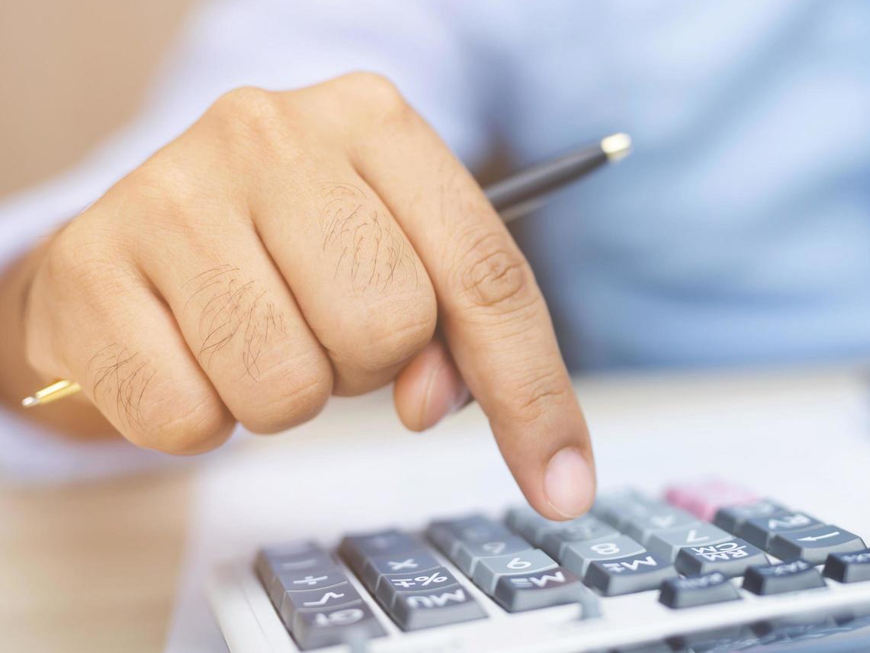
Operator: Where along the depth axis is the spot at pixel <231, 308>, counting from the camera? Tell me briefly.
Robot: 224 mm or so.
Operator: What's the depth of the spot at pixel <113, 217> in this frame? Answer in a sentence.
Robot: I'd say 233 mm.
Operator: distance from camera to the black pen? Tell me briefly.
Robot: Around 271 mm.
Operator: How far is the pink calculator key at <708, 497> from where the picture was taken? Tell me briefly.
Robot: Close to 249 mm.
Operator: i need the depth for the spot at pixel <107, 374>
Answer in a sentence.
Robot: The spot at pixel <107, 374> sits about 226 mm away.
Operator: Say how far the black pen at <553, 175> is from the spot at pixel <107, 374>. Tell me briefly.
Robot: roughly 97 mm
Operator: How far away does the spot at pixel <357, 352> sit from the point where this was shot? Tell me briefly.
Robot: 228 mm, roughly.
